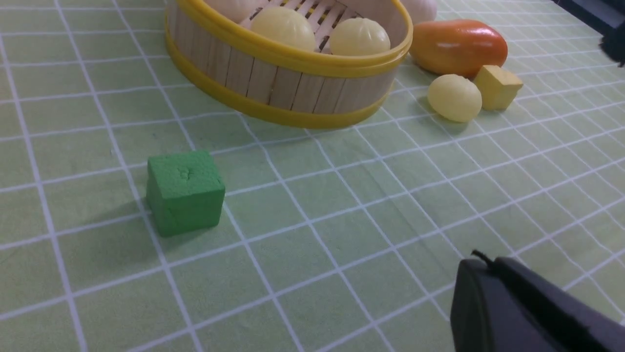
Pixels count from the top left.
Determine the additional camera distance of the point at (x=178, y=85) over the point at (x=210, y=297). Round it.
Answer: 0.11 metres
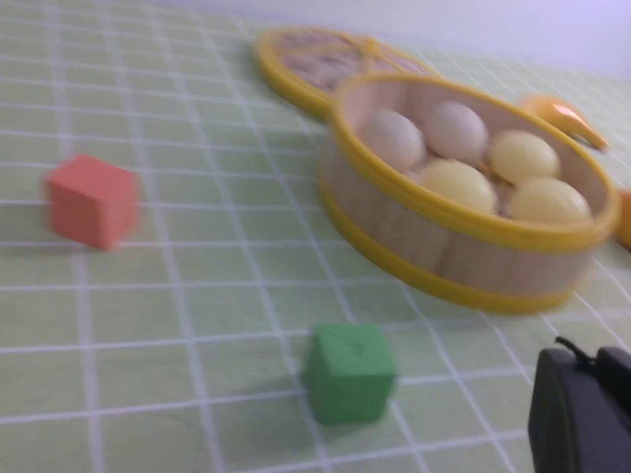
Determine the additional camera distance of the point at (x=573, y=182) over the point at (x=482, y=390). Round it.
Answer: 0.15 metres
